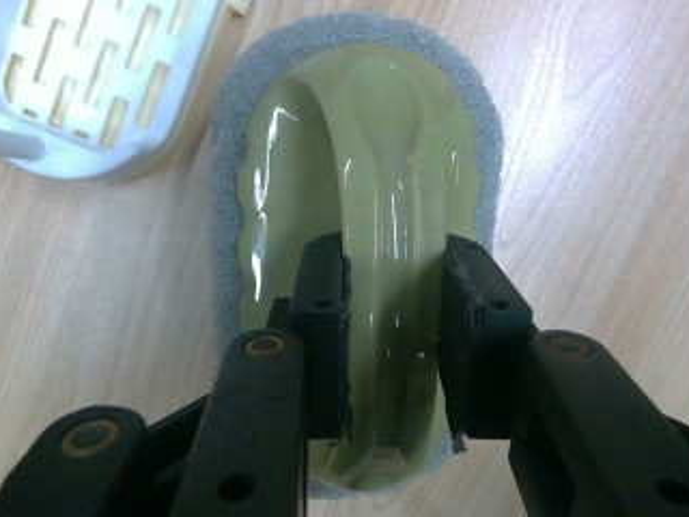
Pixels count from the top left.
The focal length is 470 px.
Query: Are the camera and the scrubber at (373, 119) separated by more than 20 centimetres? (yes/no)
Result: No
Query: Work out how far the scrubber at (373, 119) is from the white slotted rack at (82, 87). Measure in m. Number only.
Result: 0.117
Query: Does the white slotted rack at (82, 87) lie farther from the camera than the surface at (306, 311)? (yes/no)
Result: Yes
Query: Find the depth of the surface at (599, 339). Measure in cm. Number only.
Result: 18.4
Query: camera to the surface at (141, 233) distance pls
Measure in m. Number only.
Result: 0.178
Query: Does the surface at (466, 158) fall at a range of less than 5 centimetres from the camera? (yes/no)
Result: No
